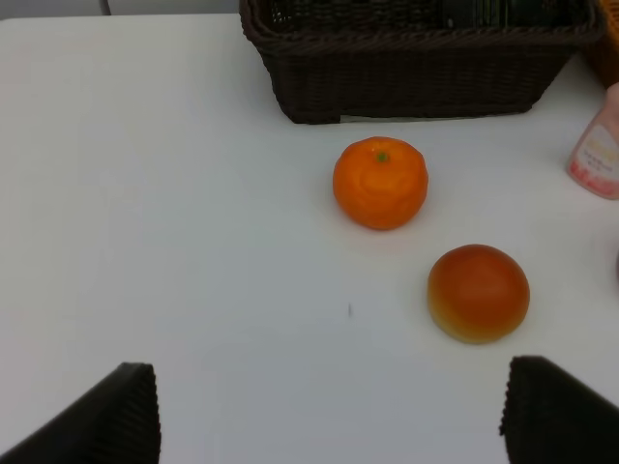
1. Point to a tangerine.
(381, 181)
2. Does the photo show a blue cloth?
no
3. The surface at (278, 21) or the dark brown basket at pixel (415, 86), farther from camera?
surface at (278, 21)
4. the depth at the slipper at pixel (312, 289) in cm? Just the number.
not visible
